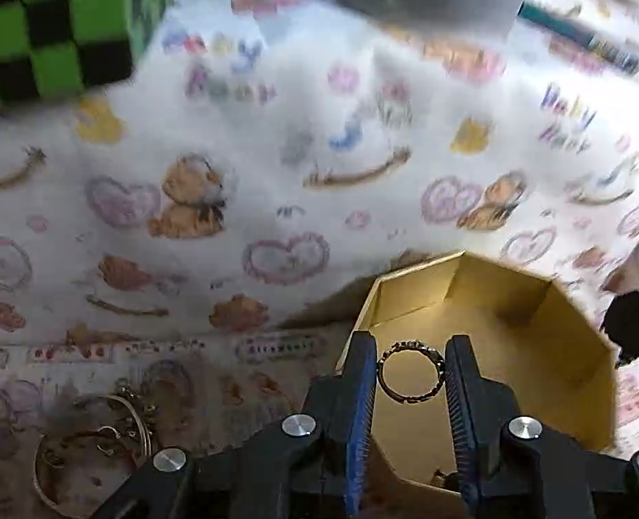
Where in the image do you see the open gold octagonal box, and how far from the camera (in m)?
[552,356], 0.200 m

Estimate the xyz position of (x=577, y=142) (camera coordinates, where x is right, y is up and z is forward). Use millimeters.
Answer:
(107, 49, 149)

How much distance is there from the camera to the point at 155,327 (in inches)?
7.87

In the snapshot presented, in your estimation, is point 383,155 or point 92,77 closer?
point 92,77

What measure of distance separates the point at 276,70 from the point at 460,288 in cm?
15.2

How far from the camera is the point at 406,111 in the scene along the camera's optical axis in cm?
13.6

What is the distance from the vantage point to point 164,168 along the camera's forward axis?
134 mm

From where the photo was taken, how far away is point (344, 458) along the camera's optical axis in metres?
0.076

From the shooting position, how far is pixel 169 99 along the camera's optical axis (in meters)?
0.116

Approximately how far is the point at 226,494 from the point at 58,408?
151mm

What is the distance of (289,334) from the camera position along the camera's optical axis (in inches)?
8.28

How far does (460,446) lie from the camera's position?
0.080 meters

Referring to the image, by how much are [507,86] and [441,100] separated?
0.025 metres

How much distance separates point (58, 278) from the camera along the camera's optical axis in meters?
0.162

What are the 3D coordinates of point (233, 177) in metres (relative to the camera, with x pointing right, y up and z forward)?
(-0.030, 0.028, 0.144)

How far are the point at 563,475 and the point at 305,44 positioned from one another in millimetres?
127

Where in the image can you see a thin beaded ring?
(411,376)

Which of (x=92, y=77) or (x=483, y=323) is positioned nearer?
(x=92, y=77)

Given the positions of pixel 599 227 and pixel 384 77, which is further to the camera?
pixel 599 227
